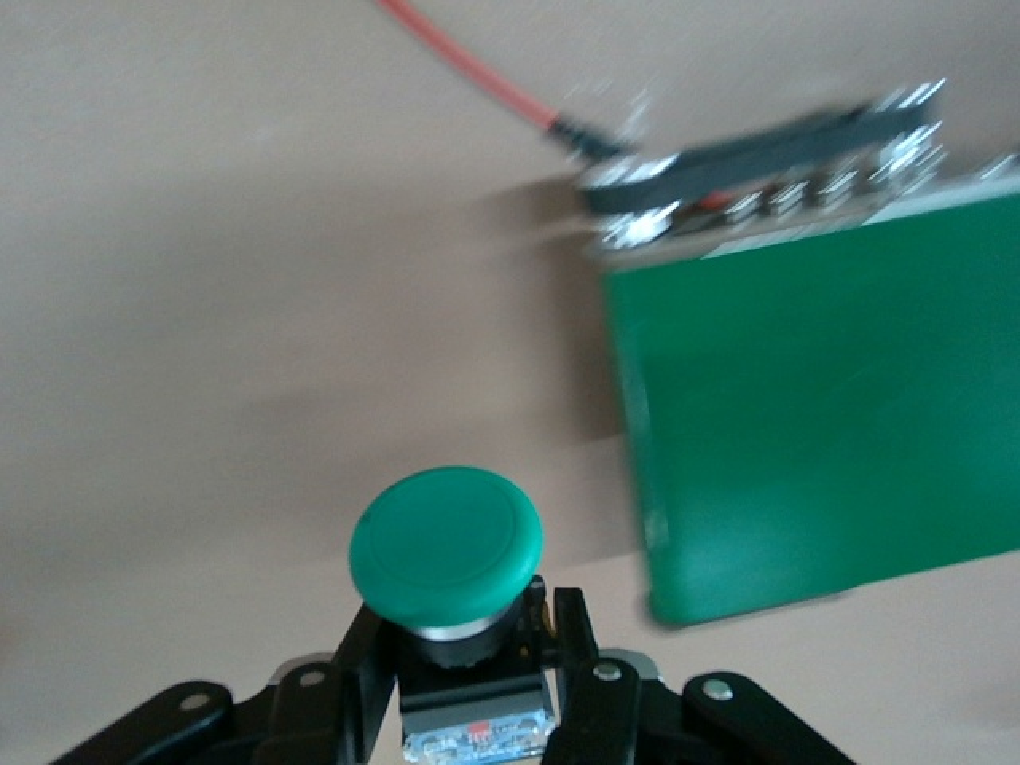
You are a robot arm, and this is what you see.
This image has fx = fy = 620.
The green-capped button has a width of 1.5 inches.
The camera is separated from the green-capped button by 4.8 inches.
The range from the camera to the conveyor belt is 8.3 inches.
